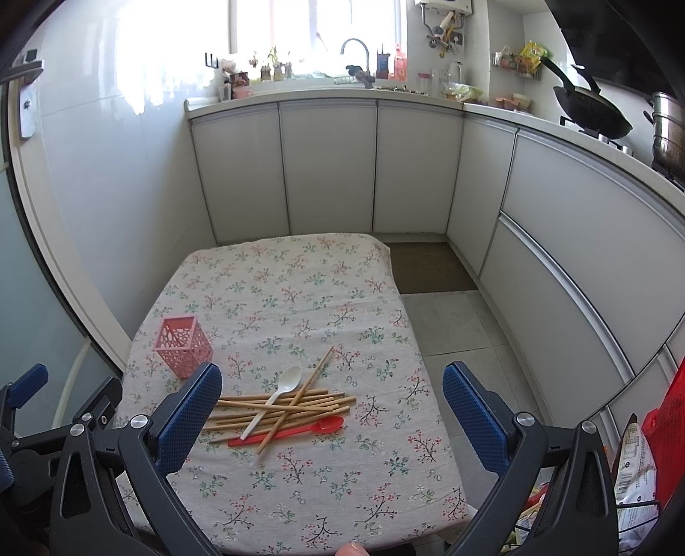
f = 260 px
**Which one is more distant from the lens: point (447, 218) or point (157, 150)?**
Point (447, 218).

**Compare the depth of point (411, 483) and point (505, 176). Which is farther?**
Point (505, 176).

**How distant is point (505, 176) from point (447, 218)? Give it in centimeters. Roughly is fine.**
About 51 cm.

